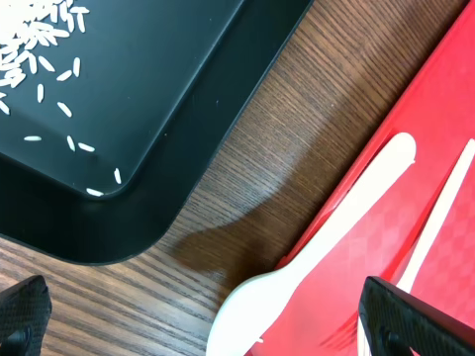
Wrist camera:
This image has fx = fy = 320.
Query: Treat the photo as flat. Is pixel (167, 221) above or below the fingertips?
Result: above
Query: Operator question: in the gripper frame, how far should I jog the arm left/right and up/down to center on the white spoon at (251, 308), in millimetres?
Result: right 21 millimetres and down 46 millimetres
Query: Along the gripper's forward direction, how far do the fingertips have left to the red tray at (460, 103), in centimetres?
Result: 12.0 centimetres
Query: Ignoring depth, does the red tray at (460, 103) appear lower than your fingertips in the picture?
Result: no
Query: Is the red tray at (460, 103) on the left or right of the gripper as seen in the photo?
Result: right
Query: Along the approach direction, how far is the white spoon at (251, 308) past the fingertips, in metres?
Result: 0.036 metres
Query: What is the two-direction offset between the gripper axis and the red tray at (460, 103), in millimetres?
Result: right 151 millimetres and up 29 millimetres
